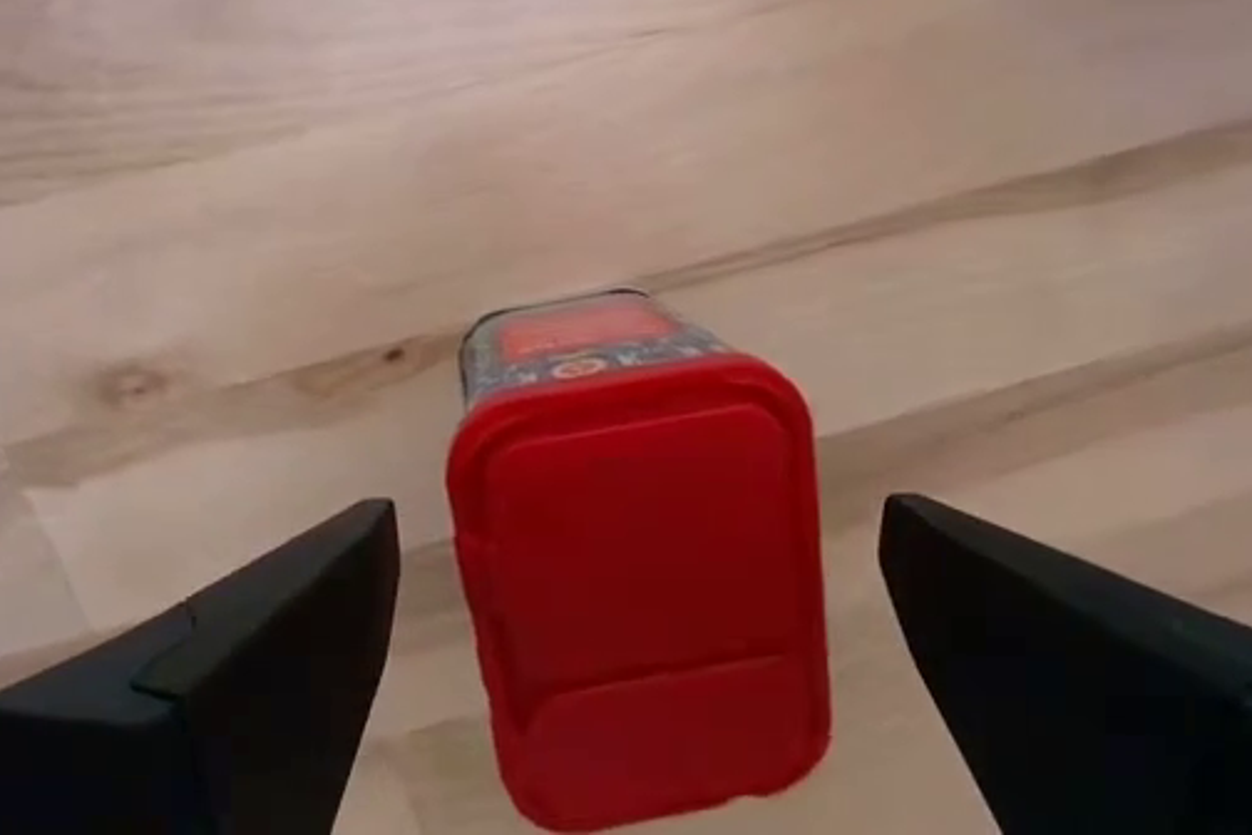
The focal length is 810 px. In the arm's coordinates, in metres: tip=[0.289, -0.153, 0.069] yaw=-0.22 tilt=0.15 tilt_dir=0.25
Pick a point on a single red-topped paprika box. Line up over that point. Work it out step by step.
Single red-topped paprika box: at (629, 572)
Going straight down, the gripper lands at: (629, 536)
Error right in the image ≈ -0.001 m
Error up in the image ≈ -0.002 m
Image right, in the arm's axes = (cos(yaw), sin(yaw)) = (cos(-0.22), sin(-0.22)) = (0.976, -0.218)
Image up, in the arm's axes = (-sin(yaw), cos(yaw)) = (0.218, 0.976)
Move = error right · image right + error up · image up = -0.001 · (0.976, -0.218) + (-0.002) · (0.218, 0.976) = (-0.001, -0.002) m
New position = tip + move = (0.289, -0.153) + (-0.001, -0.002) = (0.288, -0.155) m
Length of the move = √((-0.001)² + (-0.002)²) = 0.002 m
Lined up to begin with (within 0.02 m)? 0.002 < 0.02, so yes
